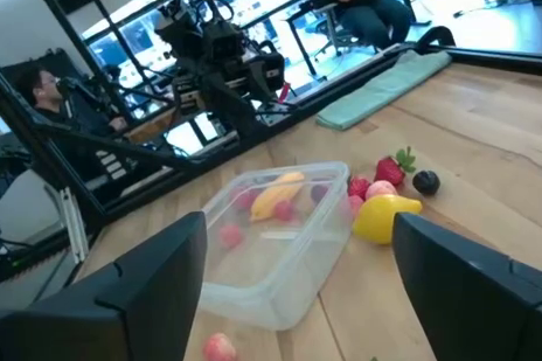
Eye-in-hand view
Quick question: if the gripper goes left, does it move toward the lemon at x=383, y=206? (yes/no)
no
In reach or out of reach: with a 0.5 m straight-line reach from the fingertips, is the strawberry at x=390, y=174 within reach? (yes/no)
yes
